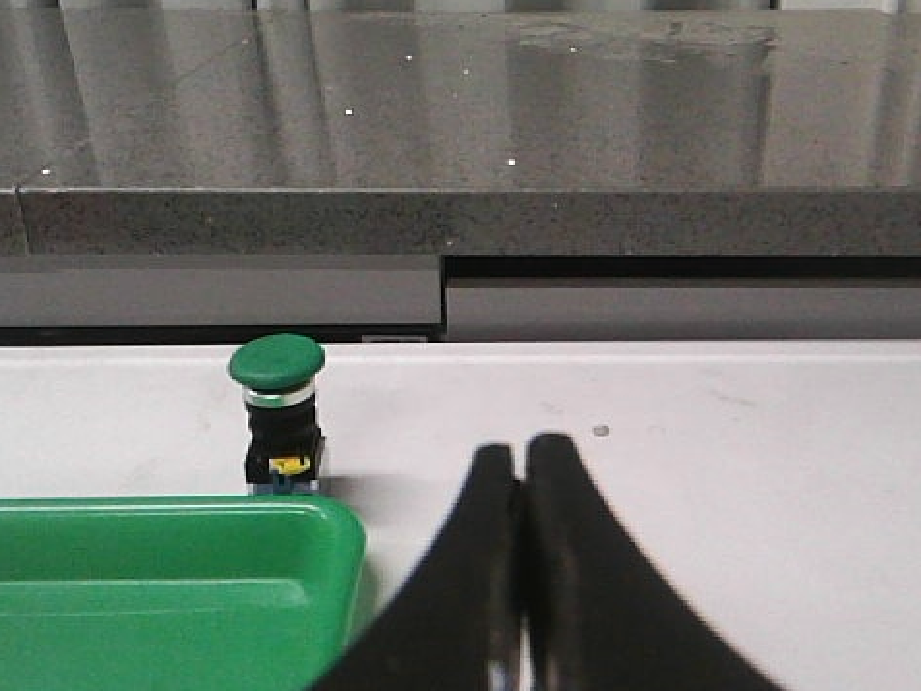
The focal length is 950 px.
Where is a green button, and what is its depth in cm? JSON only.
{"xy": [277, 360], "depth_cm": 39.5}
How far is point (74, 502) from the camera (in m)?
0.388
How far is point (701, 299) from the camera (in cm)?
56.7
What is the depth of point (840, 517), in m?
0.425
